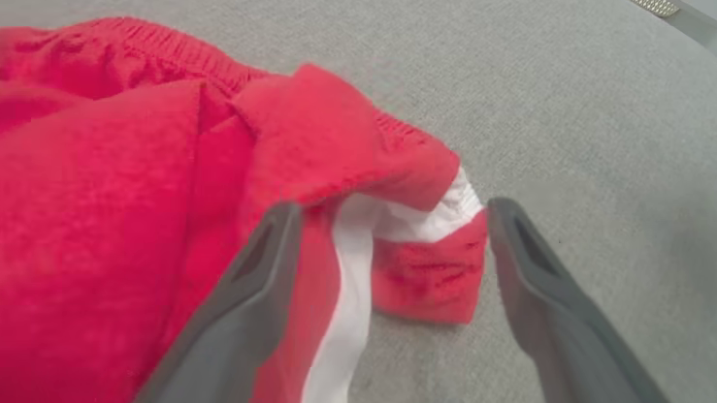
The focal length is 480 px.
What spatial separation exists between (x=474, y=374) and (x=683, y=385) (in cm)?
11.9

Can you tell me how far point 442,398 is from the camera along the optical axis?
0.598 ft

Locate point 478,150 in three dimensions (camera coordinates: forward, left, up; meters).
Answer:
(0.278, -0.072, 0.030)

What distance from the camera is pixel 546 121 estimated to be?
0.317 m

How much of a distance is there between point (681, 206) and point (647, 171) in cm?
3.2

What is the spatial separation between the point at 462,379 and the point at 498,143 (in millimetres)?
152

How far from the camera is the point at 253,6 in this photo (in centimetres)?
30.7

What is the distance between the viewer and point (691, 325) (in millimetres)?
245

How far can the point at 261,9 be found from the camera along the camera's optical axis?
1.011 ft

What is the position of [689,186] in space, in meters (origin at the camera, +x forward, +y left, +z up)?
(0.308, -0.230, 0.010)

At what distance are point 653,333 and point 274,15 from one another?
0.289m

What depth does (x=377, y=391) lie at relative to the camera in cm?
17.5

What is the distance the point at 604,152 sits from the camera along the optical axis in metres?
0.316

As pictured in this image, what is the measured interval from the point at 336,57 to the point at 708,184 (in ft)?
0.889

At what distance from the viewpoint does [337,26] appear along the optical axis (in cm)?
31.8

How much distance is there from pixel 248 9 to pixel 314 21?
4.2 cm

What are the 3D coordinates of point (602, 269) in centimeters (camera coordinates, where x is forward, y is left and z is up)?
(25.1, -13.4, -3.8)

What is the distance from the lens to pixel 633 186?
0.989 feet
